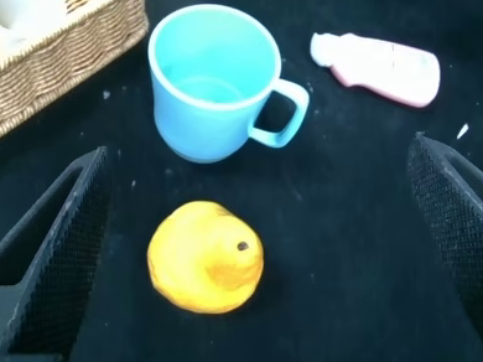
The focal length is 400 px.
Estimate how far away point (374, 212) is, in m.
0.321
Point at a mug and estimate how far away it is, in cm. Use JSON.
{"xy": [212, 81], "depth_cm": 31.5}
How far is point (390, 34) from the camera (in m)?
0.407
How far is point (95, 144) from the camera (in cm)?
30.7
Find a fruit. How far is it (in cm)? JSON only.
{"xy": [204, 256], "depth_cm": 22.0}
